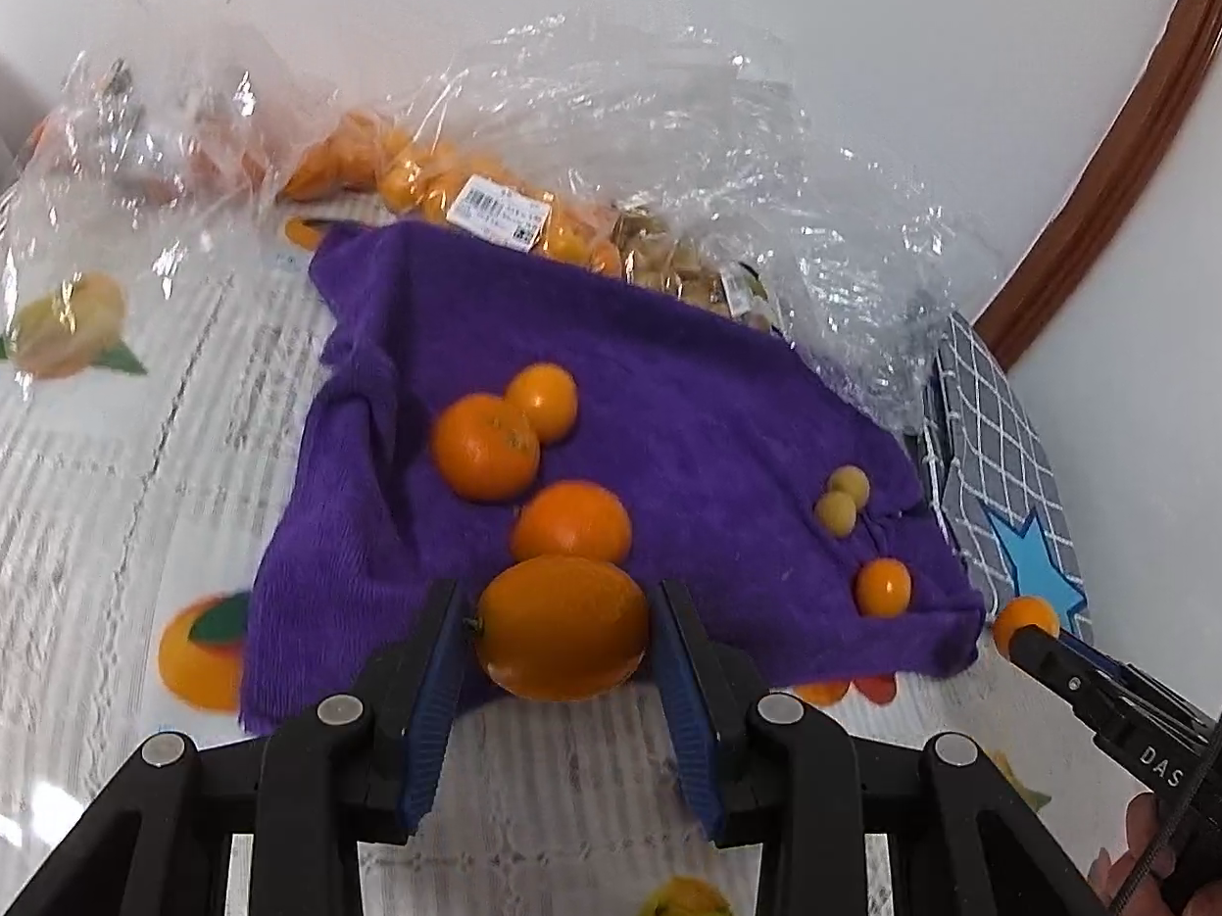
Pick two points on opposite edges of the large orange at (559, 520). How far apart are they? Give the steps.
True size ≈ 3.9 cm
Edge pixels: (518, 520), (631, 522)
Size in pixels = √((631 − 518)² + (522 − 520)²) = 113 px
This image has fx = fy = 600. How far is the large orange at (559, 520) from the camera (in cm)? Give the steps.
Depth = focal length × true size / size in pixels = 600 × 3.9 / 113 = 20.7 cm
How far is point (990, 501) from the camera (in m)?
0.410
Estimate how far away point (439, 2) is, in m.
0.343
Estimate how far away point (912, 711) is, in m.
0.257
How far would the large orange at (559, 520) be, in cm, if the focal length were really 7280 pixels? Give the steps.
Depth = focal length × true size / size in pixels = 7280 × 3.9 / 113 = 251.3 cm
